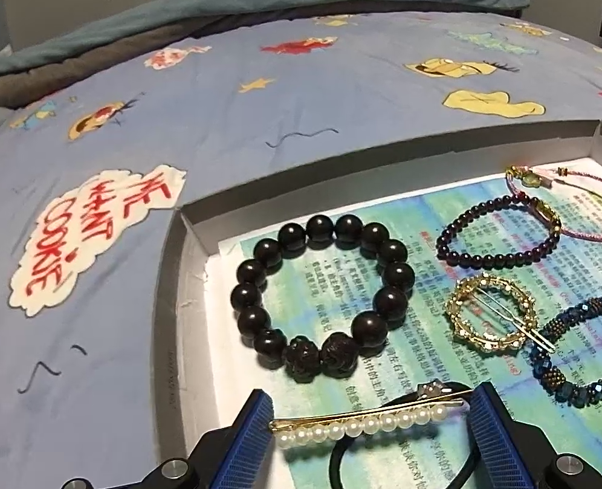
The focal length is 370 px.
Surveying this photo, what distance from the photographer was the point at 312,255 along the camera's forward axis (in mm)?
185

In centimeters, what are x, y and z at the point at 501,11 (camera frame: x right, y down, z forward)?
(56.4, -76.5, 87.5)

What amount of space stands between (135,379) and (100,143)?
13.36 inches

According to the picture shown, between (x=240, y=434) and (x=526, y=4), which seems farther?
(x=526, y=4)

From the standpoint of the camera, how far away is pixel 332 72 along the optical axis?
1.392 feet

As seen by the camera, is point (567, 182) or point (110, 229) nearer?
point (567, 182)

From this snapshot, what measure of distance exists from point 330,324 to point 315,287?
2.3 cm

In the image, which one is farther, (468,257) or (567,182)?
(567,182)

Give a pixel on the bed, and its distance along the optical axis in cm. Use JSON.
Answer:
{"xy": [312, 81], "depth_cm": 40.5}

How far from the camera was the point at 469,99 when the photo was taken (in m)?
0.32

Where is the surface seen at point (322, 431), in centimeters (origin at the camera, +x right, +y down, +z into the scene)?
(0.5, 5.9, 10.7)

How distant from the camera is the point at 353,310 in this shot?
0.15 metres

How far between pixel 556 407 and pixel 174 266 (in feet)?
0.56

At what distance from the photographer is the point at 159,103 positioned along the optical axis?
448 mm

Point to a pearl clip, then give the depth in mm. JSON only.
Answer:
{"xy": [367, 425], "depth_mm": 106}

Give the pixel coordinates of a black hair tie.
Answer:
(404, 481)

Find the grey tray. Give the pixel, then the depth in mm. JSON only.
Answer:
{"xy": [173, 324], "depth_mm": 143}

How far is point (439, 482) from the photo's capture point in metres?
0.10

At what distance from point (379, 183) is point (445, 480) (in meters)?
0.15

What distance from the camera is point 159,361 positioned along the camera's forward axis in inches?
4.77

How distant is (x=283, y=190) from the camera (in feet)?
0.64
